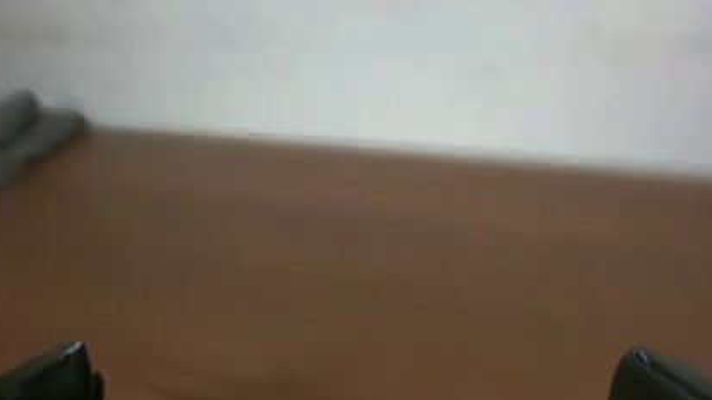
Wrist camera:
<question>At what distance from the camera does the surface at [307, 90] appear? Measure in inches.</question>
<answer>26.1 in.</answer>
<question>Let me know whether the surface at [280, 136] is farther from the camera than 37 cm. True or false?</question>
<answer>True.</answer>
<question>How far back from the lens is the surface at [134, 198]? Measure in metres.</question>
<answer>0.584 m.</answer>
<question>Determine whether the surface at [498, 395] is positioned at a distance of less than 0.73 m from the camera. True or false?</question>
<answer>True.</answer>
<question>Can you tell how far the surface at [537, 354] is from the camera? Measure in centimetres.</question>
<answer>36.6 cm.</answer>
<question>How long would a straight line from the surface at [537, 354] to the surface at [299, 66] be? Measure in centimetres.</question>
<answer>42.6 cm.</answer>
